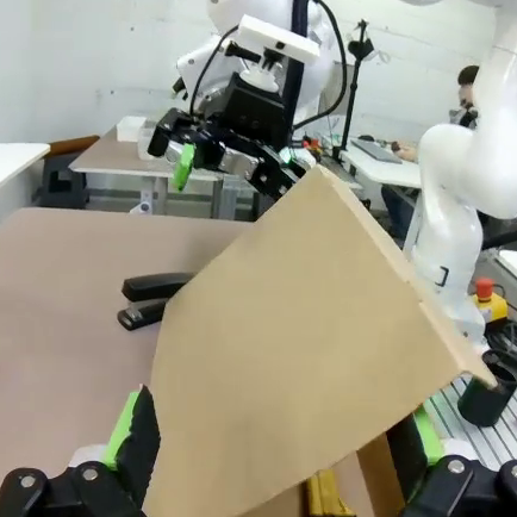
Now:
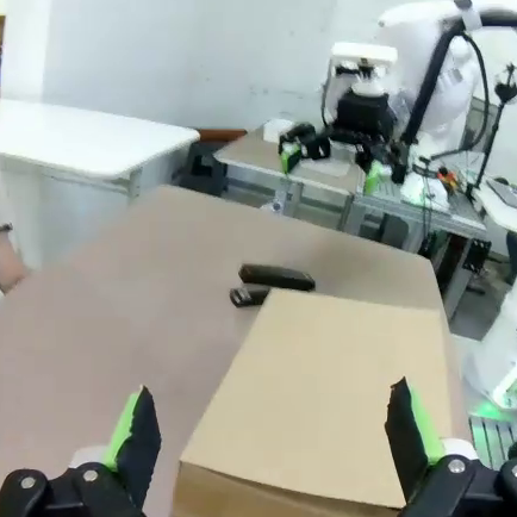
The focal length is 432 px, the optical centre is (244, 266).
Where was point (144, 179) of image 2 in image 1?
[1, 206]
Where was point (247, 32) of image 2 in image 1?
[86, 35]
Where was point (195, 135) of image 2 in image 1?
[46, 148]
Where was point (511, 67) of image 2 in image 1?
[363, 23]
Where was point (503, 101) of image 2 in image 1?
[359, 59]
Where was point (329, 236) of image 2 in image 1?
[211, 227]
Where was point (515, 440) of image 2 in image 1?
[460, 393]
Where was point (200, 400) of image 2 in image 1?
hidden
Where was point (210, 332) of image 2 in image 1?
[109, 370]
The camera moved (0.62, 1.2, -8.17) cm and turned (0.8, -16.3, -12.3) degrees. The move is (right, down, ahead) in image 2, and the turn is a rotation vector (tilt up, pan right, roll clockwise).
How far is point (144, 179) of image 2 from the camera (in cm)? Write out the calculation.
Match in image 1: (1, 206)
Lens distortion: too large to triangulate
Estimated depth ~ 261.3 cm
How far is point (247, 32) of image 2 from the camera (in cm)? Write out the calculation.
Match in image 1: (86, 35)
Lens distortion: too large to triangulate
Estimated depth ~ 274.1 cm
